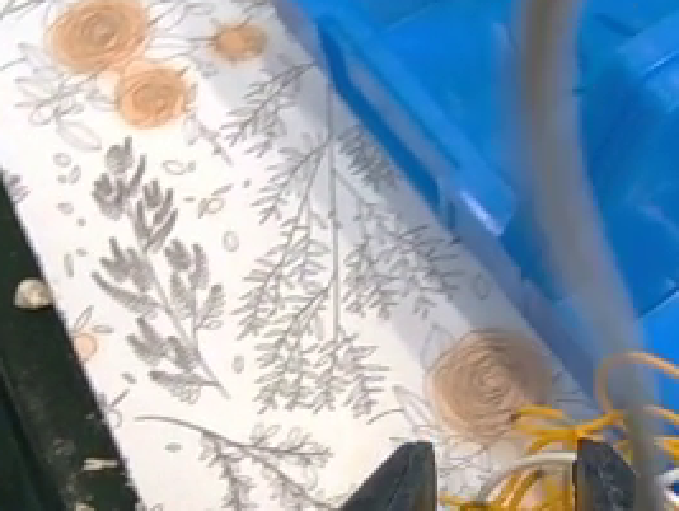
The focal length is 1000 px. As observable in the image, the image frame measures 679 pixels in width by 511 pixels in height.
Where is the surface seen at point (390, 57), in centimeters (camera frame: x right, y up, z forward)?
(1.7, 6.1, 31.8)

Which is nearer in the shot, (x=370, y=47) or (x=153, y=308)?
(x=370, y=47)

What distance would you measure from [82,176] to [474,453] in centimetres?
17.9

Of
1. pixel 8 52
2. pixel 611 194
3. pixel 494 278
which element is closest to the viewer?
pixel 611 194

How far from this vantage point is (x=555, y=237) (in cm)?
26.0

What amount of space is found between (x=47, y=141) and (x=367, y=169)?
0.121m

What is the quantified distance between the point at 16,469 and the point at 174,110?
14.1 centimetres

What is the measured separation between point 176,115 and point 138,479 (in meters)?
0.140

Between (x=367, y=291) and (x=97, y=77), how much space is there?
144 millimetres

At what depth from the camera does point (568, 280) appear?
0.266m

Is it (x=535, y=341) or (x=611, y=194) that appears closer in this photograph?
(x=611, y=194)

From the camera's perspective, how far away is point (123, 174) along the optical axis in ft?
1.259

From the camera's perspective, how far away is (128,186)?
0.381 meters

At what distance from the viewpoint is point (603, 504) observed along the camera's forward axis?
0.354ft

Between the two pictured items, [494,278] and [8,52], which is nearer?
[494,278]

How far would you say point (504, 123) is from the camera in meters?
0.364

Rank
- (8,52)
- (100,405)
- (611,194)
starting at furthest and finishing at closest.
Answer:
(8,52) > (100,405) > (611,194)

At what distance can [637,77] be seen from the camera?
0.229m

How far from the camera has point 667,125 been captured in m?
0.228

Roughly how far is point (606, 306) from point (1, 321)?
218mm

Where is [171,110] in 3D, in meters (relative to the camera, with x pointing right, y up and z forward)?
(-0.061, 0.053, 0.395)

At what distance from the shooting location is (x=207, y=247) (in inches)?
14.25

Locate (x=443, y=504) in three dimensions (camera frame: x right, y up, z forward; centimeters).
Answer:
(3.2, -7.6, 29.9)
